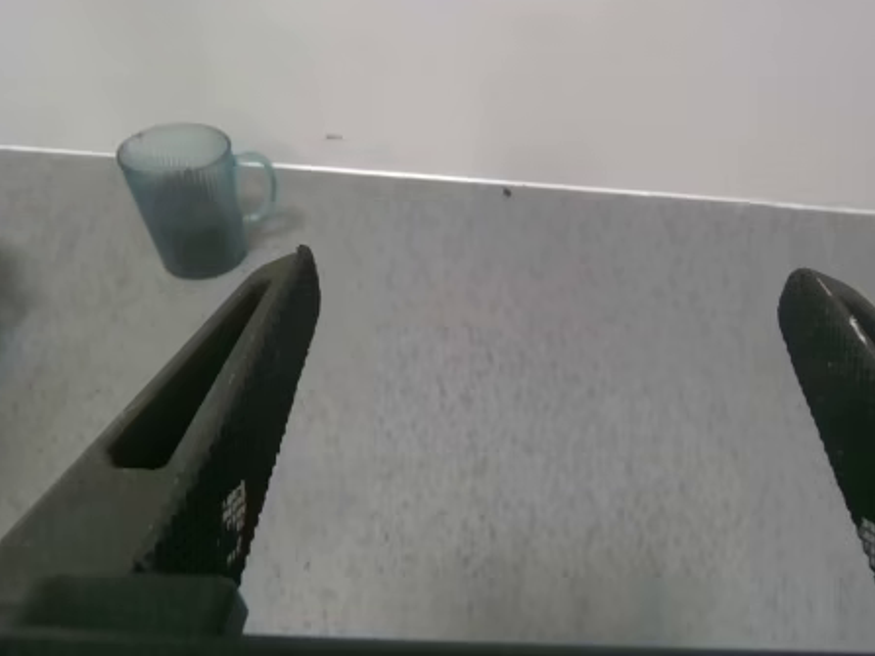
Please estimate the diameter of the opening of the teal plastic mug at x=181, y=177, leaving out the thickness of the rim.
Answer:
About 7.7 centimeters
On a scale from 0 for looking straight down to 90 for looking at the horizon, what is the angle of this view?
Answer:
About 46°
